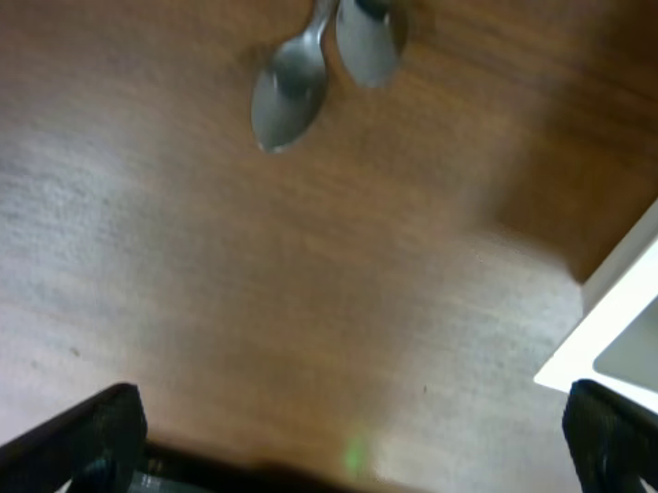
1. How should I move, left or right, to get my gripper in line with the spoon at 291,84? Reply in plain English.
Going by the photo, left.
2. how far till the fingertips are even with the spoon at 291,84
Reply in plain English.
The spoon at 291,84 is 0.112 m ahead.
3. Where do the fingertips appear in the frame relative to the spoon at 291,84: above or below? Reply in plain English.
In the frame, the fingertips are below the spoon at 291,84.
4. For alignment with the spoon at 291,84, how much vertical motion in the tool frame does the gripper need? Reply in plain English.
Jog 0.053 m up.
